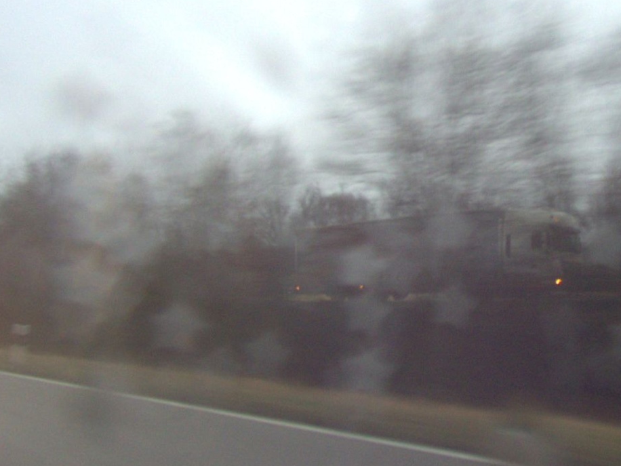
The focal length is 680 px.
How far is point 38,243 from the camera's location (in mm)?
28431

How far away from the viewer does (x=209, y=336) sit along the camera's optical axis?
17.8 m

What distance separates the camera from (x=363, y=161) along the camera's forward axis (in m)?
20.2

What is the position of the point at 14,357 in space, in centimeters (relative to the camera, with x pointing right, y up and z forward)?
(-659, -276, 1622)

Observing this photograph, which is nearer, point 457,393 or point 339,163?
point 457,393

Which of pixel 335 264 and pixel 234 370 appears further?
pixel 234 370

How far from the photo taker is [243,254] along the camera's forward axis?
56.7 feet

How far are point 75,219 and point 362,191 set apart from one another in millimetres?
10956

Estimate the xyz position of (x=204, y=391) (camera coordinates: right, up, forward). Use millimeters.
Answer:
(-1732, -2559, 11433)

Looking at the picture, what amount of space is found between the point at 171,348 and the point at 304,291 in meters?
5.07

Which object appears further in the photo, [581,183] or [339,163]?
[339,163]

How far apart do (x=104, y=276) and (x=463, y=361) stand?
16469 mm

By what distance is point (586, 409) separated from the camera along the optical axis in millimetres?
12372

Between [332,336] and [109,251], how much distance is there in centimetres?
1051

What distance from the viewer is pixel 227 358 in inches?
701

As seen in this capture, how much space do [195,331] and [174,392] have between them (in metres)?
7.20

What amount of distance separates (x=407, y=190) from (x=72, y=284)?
13321 millimetres

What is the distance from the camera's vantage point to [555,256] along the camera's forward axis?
13.3 m

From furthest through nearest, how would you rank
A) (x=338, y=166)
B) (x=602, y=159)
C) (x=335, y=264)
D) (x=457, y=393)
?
(x=338, y=166) → (x=335, y=264) → (x=457, y=393) → (x=602, y=159)

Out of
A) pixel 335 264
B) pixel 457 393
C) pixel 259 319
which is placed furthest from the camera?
pixel 259 319

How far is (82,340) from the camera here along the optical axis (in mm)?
21896

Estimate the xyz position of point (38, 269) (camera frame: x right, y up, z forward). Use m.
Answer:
(-10.33, -1.45, 27.83)

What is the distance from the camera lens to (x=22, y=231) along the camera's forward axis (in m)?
31.7
